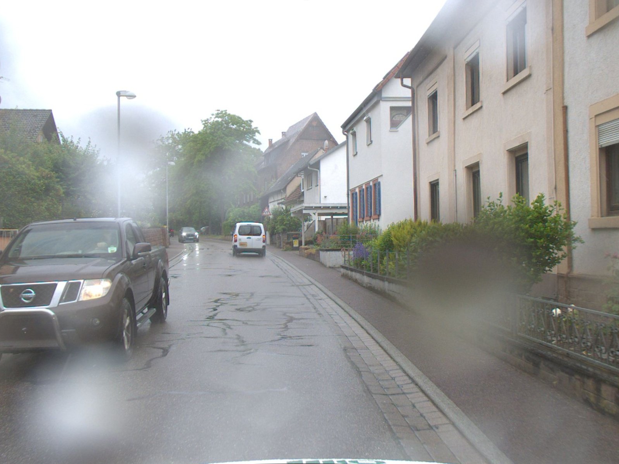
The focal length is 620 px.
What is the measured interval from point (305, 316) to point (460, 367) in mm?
4929

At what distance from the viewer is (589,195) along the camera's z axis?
918 cm

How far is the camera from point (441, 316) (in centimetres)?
950

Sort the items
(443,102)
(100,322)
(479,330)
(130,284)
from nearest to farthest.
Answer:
1. (100,322)
2. (130,284)
3. (479,330)
4. (443,102)

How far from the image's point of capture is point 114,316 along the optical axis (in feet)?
22.7

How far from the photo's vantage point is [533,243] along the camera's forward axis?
835cm

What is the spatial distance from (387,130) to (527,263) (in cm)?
1892

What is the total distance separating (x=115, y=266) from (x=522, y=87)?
8.29 meters

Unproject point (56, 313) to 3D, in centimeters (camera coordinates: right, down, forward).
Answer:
(-268, 83, 660)

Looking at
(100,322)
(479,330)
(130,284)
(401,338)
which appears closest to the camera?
(100,322)

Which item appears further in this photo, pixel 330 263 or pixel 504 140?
pixel 330 263

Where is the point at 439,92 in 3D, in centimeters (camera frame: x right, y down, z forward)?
(369, -378, 1775)

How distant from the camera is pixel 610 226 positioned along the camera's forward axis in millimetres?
8534

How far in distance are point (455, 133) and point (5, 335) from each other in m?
12.4

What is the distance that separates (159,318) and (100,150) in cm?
2009

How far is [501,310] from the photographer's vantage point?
8.90m

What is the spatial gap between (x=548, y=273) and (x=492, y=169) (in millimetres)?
4937

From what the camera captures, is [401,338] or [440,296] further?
[440,296]

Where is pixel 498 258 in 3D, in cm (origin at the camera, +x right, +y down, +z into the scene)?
(256, 35, 850)

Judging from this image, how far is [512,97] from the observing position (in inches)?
481

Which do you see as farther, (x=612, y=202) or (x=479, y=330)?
(x=612, y=202)

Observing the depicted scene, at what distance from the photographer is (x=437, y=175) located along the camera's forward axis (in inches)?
711

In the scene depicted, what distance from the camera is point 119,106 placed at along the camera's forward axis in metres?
23.0
